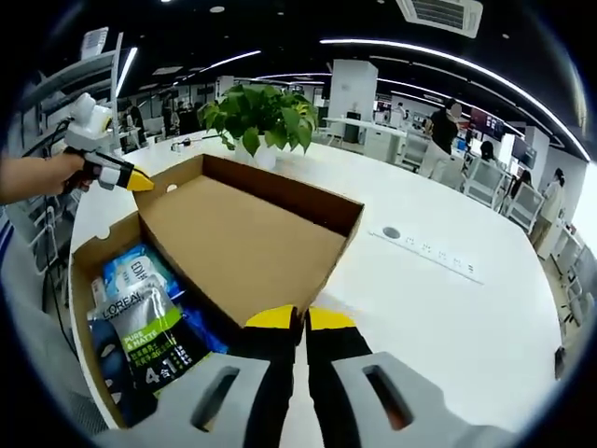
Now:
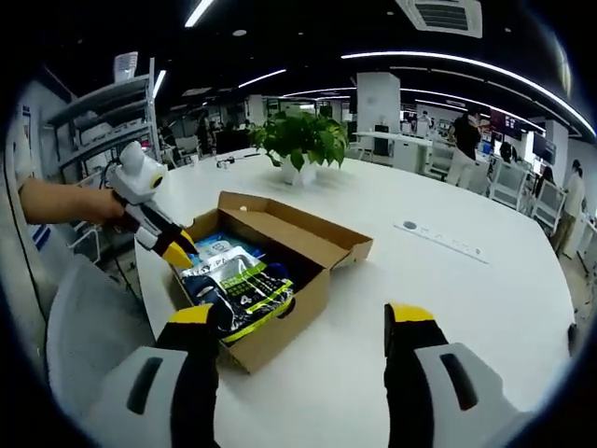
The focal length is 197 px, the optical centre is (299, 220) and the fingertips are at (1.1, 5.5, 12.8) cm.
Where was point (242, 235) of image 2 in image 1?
[161, 254]
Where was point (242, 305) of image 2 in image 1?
[147, 385]
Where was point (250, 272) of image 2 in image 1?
[159, 325]
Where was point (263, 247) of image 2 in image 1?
[181, 280]
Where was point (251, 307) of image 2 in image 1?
[158, 391]
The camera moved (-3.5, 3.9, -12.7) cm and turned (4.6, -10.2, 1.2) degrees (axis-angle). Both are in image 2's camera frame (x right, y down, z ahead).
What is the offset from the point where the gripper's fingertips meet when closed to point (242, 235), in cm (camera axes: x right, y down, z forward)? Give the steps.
Same point in image 1: (161, 254)
Lens distortion: too large to triangulate
Depth by eye ≈ 36.5 cm
Right of the camera ≈ -11.0 cm
Down from the camera ≈ 2.9 cm
Offset = (right, down, depth) - fingertips = (-11.0, 2.9, 36.5) - (1.1, 5.5, 12.8) = (-12.1, -2.6, 23.7) cm
Would closing now pinch that exact spot? no
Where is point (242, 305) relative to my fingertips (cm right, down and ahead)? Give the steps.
Same point in image 1: (147, 385)
Lens distortion: too large to triangulate
Depth by eye ≈ 21.2 cm
Right of the camera ≈ -6.8 cm
Down from the camera ≈ 10.1 cm
Offset = (right, down, depth) - fingertips = (-6.8, 10.1, 21.2) - (1.1, 5.5, 12.8) = (-7.9, 4.6, 8.4) cm
Would closing now pinch that exact spot? no
